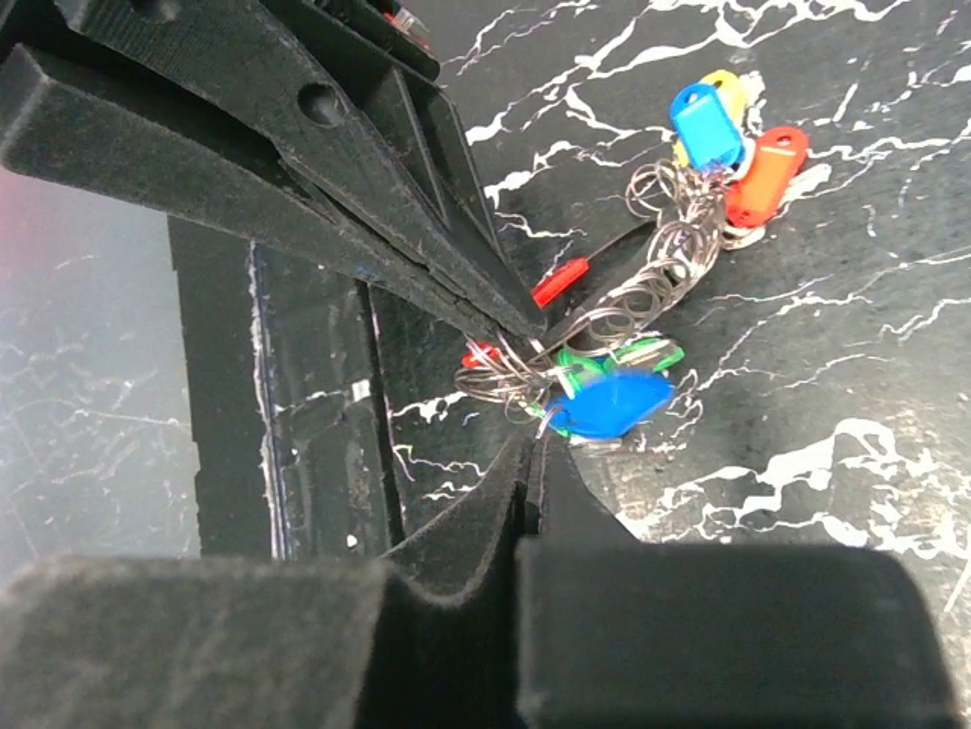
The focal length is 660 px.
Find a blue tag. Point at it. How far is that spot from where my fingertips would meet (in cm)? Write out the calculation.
Where the fingertips would meet: at (533, 449), depth ≈ 14.9 cm
Blue tag: at (707, 129), depth ≈ 27.7 cm
Forward = object depth - fingertip depth = 27.7 - 14.9 = 12.8 cm
Right of the fingertips ≈ 6.7 cm
Down from the fingertips ≈ -11.9 cm
Distance = sqrt(forward^2 + right^2 + down^2) = sqrt(12.8^2 + 6.7^2 + (-11.9)^2) = 18.7 cm
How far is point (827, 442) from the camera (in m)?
0.253
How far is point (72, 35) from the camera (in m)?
0.117
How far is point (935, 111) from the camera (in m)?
0.257
